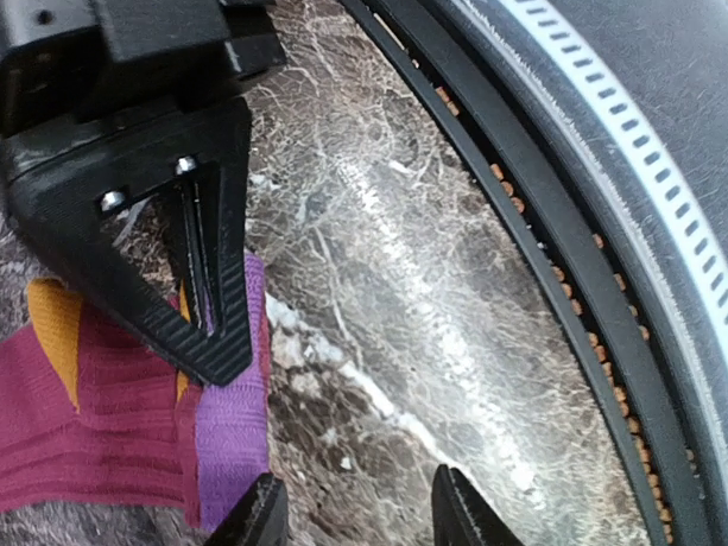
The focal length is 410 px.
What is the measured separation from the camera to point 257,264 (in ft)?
0.436

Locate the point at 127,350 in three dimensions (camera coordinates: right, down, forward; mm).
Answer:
(-81, 27, 122)

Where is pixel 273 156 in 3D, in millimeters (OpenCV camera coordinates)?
(-36, -47, 156)

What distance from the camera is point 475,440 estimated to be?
0.138m

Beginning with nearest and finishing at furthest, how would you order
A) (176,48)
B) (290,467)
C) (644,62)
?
(176,48) < (290,467) < (644,62)

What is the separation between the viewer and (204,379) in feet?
0.362

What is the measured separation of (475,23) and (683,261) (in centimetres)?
16.5

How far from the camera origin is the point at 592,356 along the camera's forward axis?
15.0cm

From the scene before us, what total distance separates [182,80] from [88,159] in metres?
0.027

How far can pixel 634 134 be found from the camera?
179mm

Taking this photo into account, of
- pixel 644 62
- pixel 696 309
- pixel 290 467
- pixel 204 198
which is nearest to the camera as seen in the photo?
pixel 204 198

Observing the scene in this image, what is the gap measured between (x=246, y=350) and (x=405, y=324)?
0.057m

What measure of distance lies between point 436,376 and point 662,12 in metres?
0.339

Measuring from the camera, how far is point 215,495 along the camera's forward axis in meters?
0.105

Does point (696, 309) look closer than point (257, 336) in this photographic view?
No

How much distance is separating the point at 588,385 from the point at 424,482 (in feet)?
0.256

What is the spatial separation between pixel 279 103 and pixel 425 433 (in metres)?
0.145

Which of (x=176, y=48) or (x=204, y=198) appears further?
(x=204, y=198)

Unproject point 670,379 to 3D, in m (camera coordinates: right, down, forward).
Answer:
(0.146, 0.050, 0.152)

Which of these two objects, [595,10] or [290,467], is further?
[595,10]

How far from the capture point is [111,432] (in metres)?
0.116

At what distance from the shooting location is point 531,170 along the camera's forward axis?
0.167 metres

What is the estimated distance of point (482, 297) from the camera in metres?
0.151
